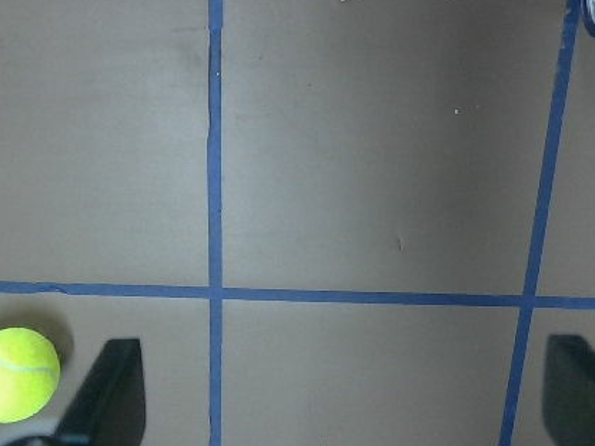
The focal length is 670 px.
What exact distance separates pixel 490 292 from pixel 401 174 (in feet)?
0.391

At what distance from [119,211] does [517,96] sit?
29.8cm

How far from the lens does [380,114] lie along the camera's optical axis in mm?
466

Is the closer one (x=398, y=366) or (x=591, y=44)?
(x=591, y=44)

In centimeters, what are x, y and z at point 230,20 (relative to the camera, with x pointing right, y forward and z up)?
(-4.5, 44.3, 13.7)

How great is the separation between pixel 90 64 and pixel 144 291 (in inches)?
6.90

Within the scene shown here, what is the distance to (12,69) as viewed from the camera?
455mm

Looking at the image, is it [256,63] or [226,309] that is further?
[226,309]

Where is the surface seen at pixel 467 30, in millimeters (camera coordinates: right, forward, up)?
(115, 444, 130)

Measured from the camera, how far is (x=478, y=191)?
48.6 cm

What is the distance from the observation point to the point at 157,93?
461mm

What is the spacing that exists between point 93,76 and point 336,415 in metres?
0.327

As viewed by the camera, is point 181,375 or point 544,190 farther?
point 181,375

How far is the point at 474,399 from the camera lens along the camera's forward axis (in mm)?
551

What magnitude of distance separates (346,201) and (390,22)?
0.431 feet

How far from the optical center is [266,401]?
55.2 cm

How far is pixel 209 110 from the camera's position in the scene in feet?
1.526

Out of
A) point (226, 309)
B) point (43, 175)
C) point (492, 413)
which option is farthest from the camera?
point (492, 413)

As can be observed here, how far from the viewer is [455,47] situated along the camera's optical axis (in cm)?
44.9

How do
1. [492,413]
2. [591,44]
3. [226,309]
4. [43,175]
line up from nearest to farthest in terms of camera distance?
[591,44]
[43,175]
[226,309]
[492,413]

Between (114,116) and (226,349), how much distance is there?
0.202 meters

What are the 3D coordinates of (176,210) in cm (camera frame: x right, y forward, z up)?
(-8.9, 49.3, 1.0)

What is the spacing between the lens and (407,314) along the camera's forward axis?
1.716 feet
